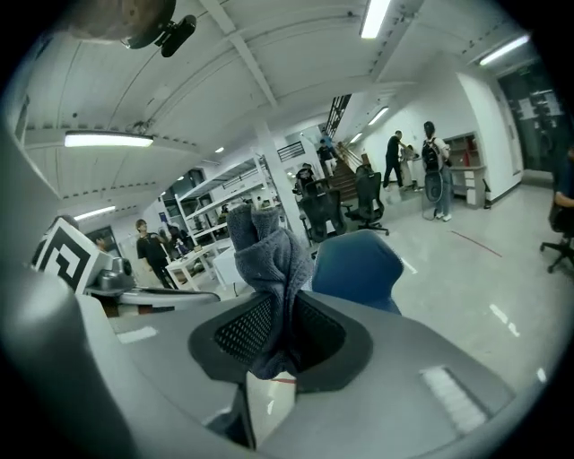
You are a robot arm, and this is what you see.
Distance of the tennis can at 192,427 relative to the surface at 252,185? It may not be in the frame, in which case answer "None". None
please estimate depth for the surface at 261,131 about 2.33 meters
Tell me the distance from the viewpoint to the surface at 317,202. about 1.57 meters
